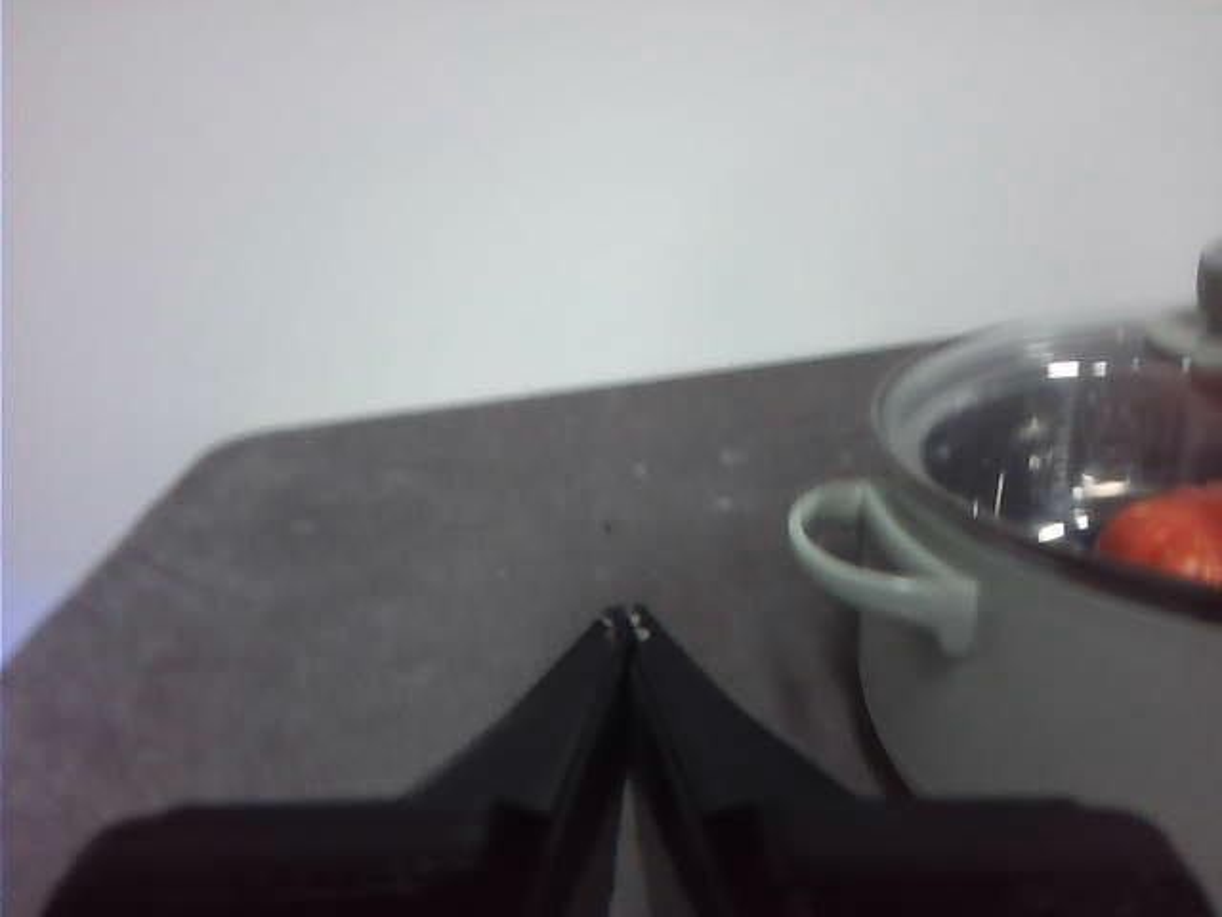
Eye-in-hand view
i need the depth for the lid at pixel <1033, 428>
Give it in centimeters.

roughly 36.9 centimeters

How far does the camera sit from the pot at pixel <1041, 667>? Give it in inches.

roughly 9.3 inches

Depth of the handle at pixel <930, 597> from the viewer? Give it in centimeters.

roughly 25.1 centimeters

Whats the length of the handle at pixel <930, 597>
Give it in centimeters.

roughly 7.6 centimeters

